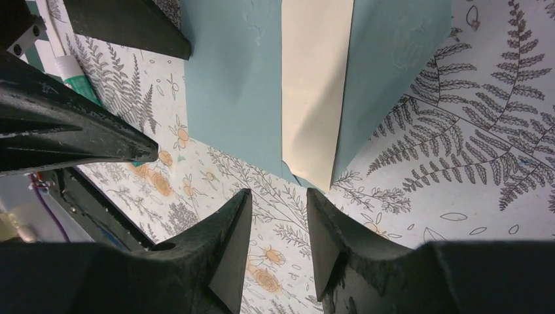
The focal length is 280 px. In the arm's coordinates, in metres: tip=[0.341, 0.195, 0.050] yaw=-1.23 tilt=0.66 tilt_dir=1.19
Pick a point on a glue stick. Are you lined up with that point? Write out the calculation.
Glue stick: pixel (74, 78)
Going straight down, the gripper lands at: (315, 161)
Error right in the picture ≈ -0.255 m
Error up in the picture ≈ 0.035 m
Picture right, in the arm's axes = (cos(yaw), sin(yaw)) = (cos(-1.23), sin(-1.23)) = (0.334, -0.942)
Picture up, in the arm's axes = (-sin(yaw), cos(yaw)) = (0.942, 0.334)
Move = error right × picture right + error up × picture up = -0.255 × (0.334, -0.942) + 0.035 × (0.942, 0.334) = (-0.052, 0.252) m
New position = tip + move = (0.341, 0.195) + (-0.052, 0.252) = (0.289, 0.447) m
Distance to move = √((-0.052)² + 0.252²) = 0.257 m
Lined up (within 0.02 m)? 0.257 ≥ 0.02, so no
